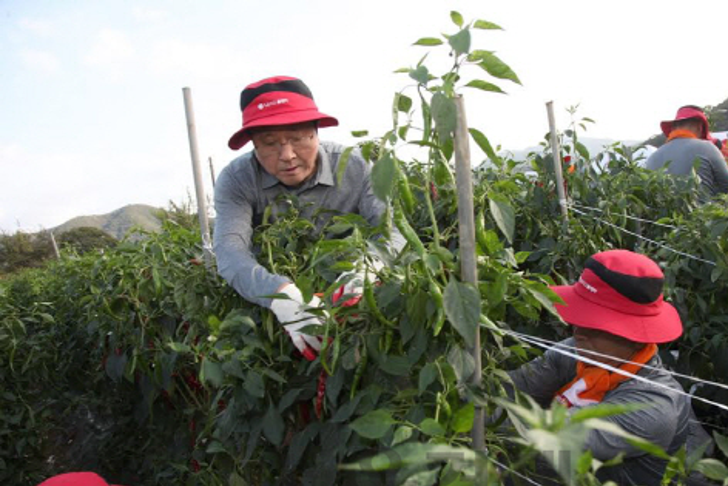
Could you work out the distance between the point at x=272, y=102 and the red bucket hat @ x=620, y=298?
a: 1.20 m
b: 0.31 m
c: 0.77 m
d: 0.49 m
a
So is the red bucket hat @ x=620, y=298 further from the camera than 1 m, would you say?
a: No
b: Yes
b
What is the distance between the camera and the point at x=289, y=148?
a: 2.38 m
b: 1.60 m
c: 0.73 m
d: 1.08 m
a
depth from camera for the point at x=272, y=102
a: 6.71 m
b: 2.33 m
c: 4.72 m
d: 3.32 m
b
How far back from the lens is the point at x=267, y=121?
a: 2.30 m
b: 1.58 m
a
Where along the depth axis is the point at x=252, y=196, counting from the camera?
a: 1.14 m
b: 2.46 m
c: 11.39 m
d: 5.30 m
b
